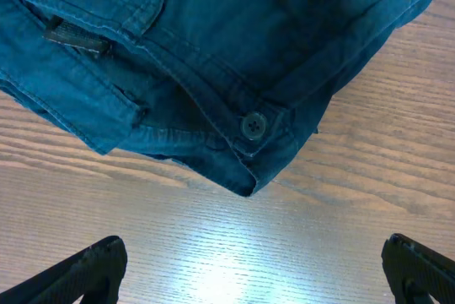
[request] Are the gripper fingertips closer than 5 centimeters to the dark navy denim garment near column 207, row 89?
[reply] No
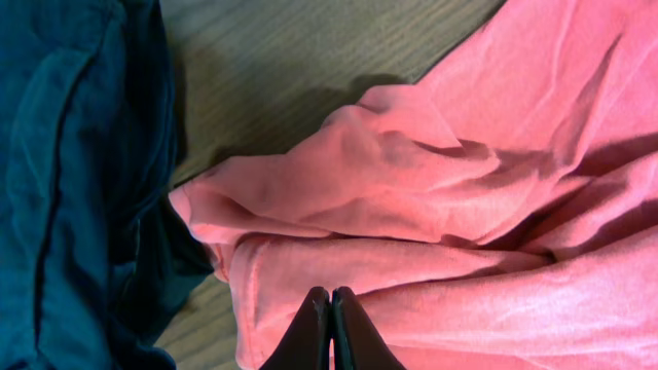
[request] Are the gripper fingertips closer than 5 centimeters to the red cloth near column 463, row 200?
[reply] No
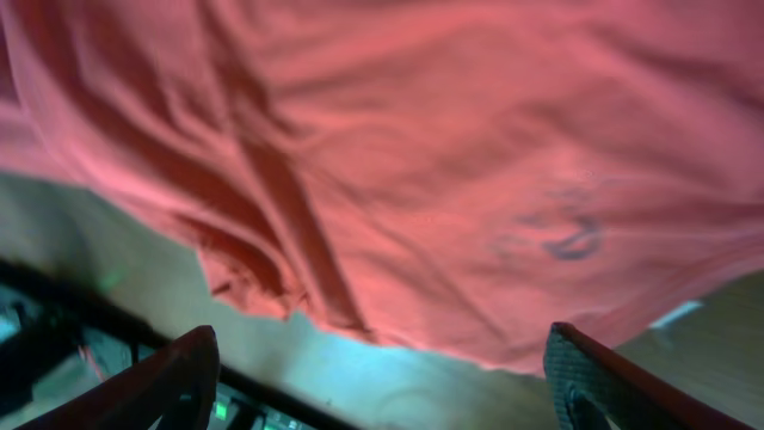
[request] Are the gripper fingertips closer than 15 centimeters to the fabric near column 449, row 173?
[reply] No
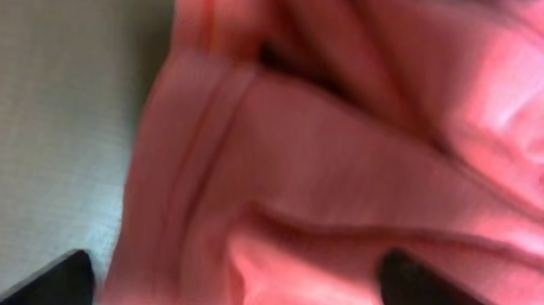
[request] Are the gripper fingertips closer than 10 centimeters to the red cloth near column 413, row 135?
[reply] Yes
